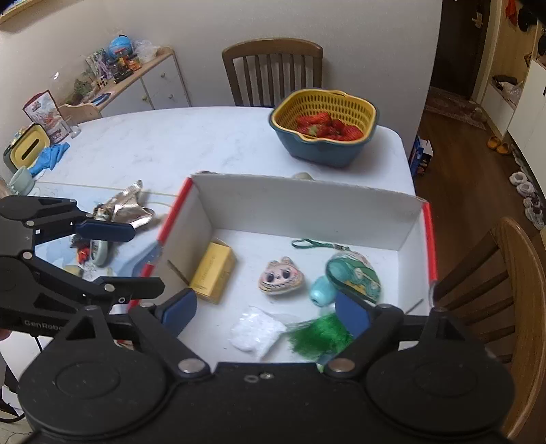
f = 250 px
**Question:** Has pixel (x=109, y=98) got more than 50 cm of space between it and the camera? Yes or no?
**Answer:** Yes

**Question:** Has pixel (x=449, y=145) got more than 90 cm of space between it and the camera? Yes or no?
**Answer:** Yes

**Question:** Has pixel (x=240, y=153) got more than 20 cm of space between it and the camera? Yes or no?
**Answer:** Yes

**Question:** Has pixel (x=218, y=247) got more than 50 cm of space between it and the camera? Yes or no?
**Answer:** No

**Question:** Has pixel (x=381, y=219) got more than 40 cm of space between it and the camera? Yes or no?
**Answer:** No

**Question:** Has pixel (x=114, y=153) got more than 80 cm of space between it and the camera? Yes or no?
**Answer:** No

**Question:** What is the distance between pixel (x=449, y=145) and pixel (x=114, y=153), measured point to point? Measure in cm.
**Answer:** 215.8 cm

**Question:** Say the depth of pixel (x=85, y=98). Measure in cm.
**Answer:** 81.3 cm

